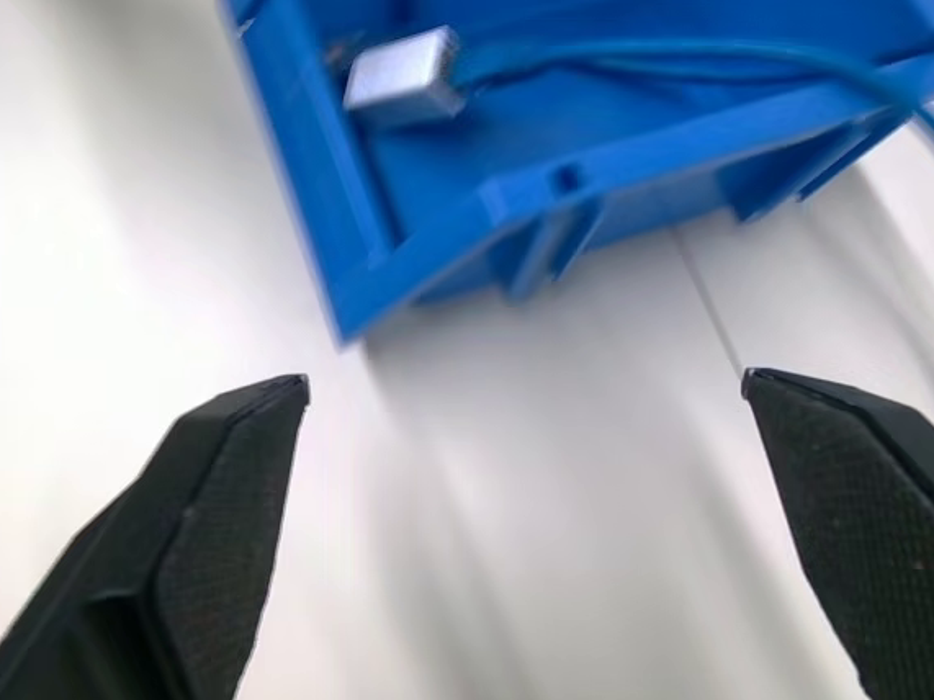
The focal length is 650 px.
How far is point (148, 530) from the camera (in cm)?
6.1
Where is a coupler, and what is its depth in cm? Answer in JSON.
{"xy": [408, 80], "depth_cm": 20.3}
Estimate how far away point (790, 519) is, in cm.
9.0
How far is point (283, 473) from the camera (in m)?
0.090
